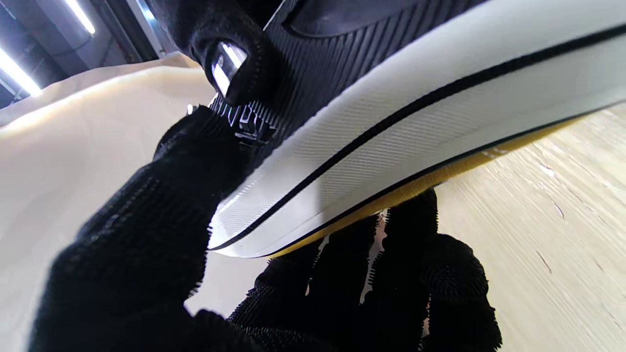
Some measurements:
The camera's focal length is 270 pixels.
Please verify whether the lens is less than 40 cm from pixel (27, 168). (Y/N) N
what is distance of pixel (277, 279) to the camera 11.6 cm from the camera.
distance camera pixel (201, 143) Its depth is about 7.6 cm.
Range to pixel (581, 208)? Maybe 16.3 cm.
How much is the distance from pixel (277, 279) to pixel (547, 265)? That's roughly 21.4 cm.
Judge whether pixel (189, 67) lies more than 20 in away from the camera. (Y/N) Y
